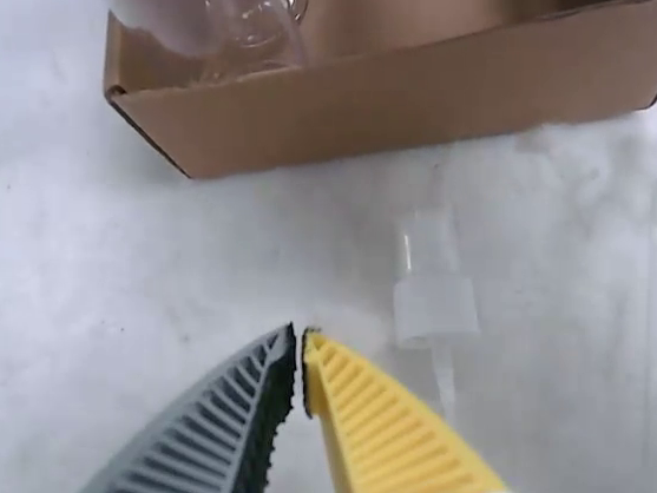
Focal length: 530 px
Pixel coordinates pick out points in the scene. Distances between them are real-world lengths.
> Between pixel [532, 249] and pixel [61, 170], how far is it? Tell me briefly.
roughly 181 millimeters
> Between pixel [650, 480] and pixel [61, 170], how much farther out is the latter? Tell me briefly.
I'd say 79 millimeters.
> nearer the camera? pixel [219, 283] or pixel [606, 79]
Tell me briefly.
Pixel [606, 79] is nearer the lens.
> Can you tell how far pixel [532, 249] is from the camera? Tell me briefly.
About 168 millimeters.
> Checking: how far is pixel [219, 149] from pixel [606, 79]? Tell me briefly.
The distance is about 122 millimeters.
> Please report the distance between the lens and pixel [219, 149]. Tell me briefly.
Close to 179 millimeters.
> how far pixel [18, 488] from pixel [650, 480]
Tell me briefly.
Roughly 187 millimeters in a straight line.
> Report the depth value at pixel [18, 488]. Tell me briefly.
It's roughly 170 millimeters from the lens.
